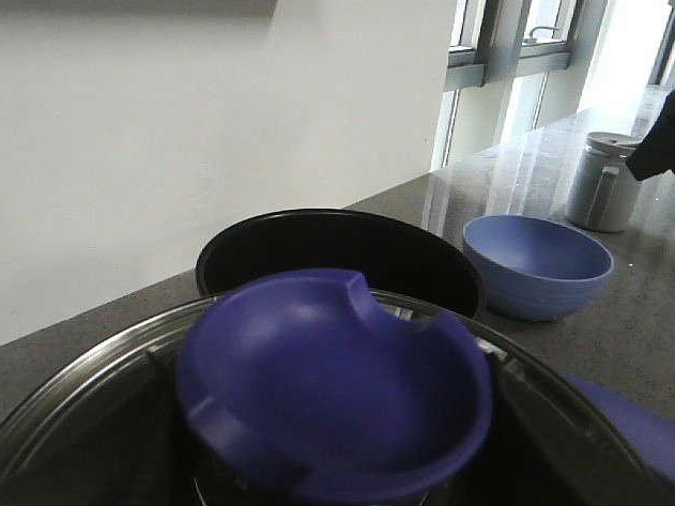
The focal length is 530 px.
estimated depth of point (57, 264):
45 cm
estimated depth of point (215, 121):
52 cm
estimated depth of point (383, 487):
8 cm
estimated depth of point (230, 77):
51 cm
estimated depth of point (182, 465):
11 cm
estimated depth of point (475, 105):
169 cm
